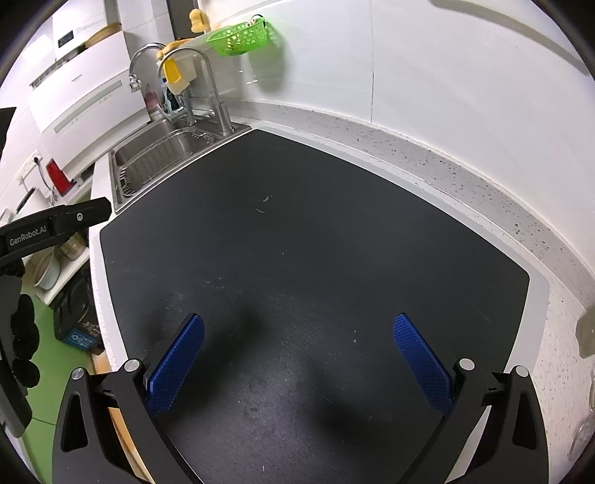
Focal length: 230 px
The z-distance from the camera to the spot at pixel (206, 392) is 0.18 m.
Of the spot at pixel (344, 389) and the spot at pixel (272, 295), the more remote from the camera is the spot at pixel (272, 295).
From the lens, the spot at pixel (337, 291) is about 0.24 m away.
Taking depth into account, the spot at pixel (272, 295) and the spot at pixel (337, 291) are 0.07 m apart.
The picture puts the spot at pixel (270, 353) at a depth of 0.20 m.
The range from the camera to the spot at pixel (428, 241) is 0.26 m.
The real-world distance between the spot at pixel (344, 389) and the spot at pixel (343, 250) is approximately 0.15 m.
